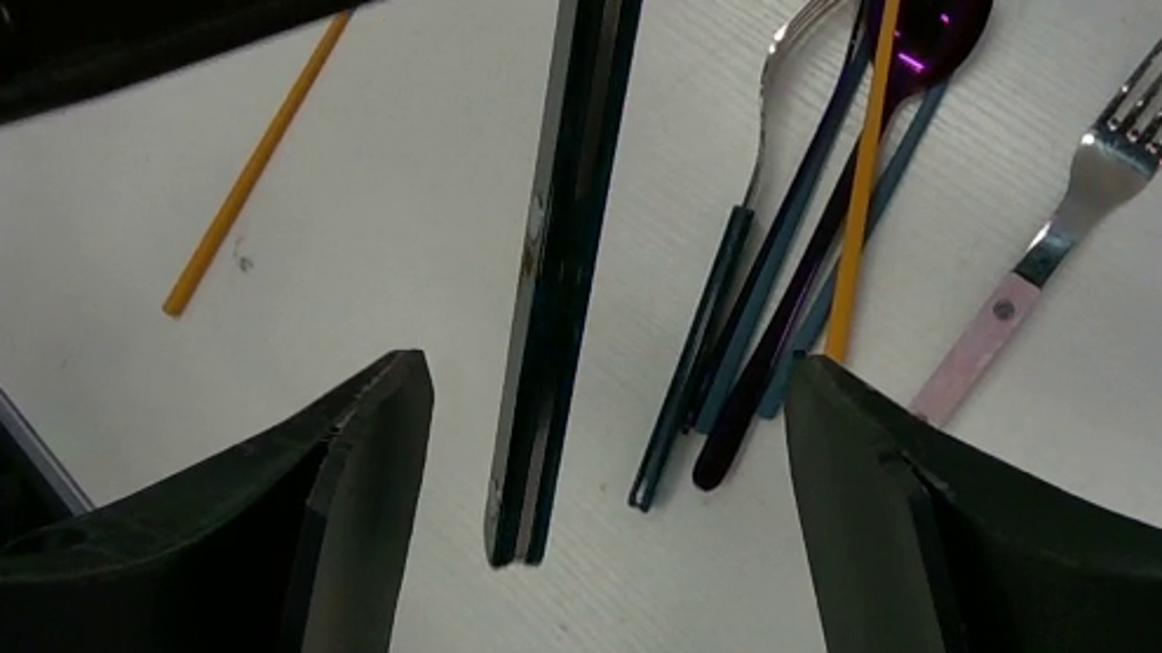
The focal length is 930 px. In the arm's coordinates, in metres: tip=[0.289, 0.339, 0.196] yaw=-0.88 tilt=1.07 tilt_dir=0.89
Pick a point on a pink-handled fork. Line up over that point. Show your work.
Pink-handled fork: at (1081, 224)
Where the gripper would land: (793, 393)
Gap right in the image ~ 0.095 m
Gap up in the image ~ 0.052 m
Image right, in the arm's axes = (cos(yaw), sin(yaw)) = (cos(-0.88), sin(-0.88)) = (0.637, -0.771)
Image up, in the arm's axes = (-sin(yaw), cos(yaw)) = (0.771, 0.637)
Move = gap right * image right + gap up * image up = 0.095 * (0.637, -0.771) + 0.052 * (0.771, 0.637) = (0.101, -0.040) m
Goal = tip + move = (0.289, 0.339) + (0.101, -0.040) = (0.390, 0.299) m
Length of the move = sqrt(0.101**2 + (-0.040)**2) = 0.109 m
Lined up before moving (within 0.02 m)? 0.109 >= 0.02, so no
